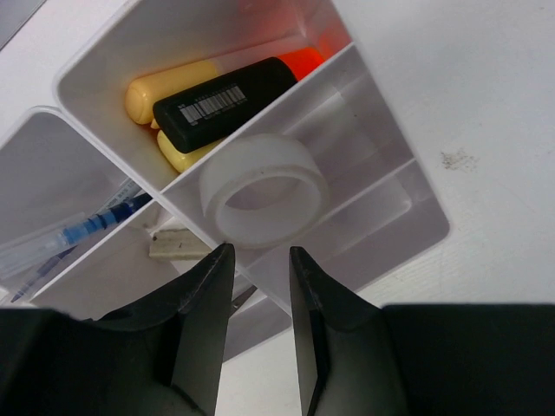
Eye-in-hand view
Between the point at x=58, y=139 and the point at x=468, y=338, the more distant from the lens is the point at x=58, y=139.
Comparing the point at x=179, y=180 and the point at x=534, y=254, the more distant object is the point at x=534, y=254.
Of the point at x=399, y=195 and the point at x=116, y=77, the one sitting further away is the point at x=399, y=195.
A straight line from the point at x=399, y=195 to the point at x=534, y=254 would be 0.100 meters long.
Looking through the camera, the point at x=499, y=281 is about 0.236 meters away.
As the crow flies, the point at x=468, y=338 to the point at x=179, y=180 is 0.121 meters.
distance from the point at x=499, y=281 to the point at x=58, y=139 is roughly 0.277 meters
